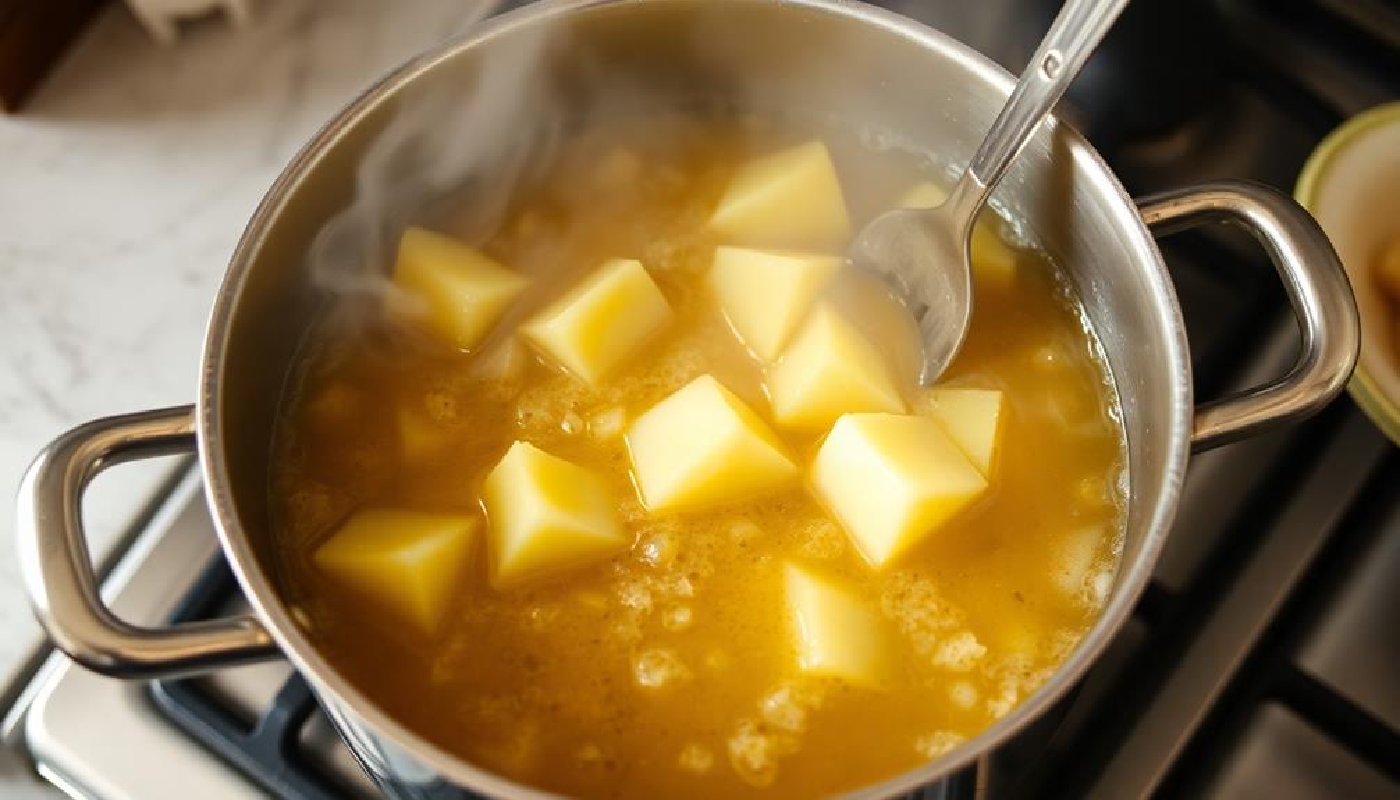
Range to the diced potato @ <892, 482>? Roughly is fine. Write numbers in words.
Answer: Fifty centimetres.
How far from the diced potato @ <892, 482> is the pot handle @ <1301, 287>? Roughly is fine. Write numbers in words.
Answer: Ten centimetres.
How far away from the viewer does the pot handle @ <1301, 287> sit? Roughly is fine. Write numbers in words.
Answer: Forty-seven centimetres.
Determine the distance from the surface at <949, 433> to the surface at <1204, 569>. Roughly is fine. Write numbers in words.
Answer: Eight centimetres.
In this photo, does the surface at <824, 543> lie less than 20 centimetres from the point the shot was taken from?
Answer: No.
What distance separates the surface at <824, 543> from the surface at <557, 380>? Roughly is fine. Write numbers in words.
Answer: Eight centimetres.
What's the range from the camera to the surface at <1204, 569>? Roughly is fine. Write numbers in words.
Answer: Fifty-four centimetres.
For this image, is the surface at <557, 380> less than 30 centimetres away from the camera?
Answer: No.
